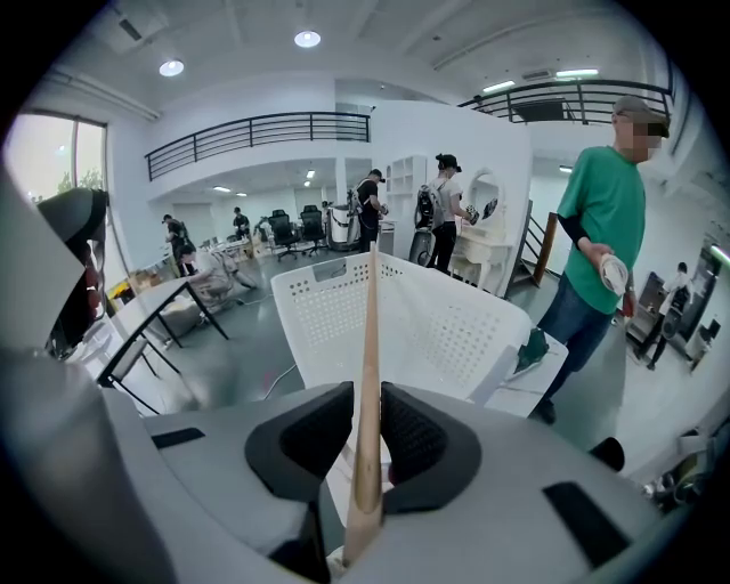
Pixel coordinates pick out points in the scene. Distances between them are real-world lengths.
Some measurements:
pixel (253, 235) ↔ pixel (502, 202) distance	4.84 m.
closer to camera (pixel (396, 224) vs pixel (218, 200))	Pixel (396, 224).
pixel (253, 235) depth	3.69 m.
depth of pixel (502, 202)	1.50 m.
real distance pixel (513, 197) to pixel (333, 225)	3.26 m.
closer to camera (pixel (513, 197) vs pixel (333, 225))	Pixel (513, 197).
pixel (213, 319) camera depth	1.30 m.
straight-line distance pixel (396, 224) to pixel (213, 319)	2.83 m.
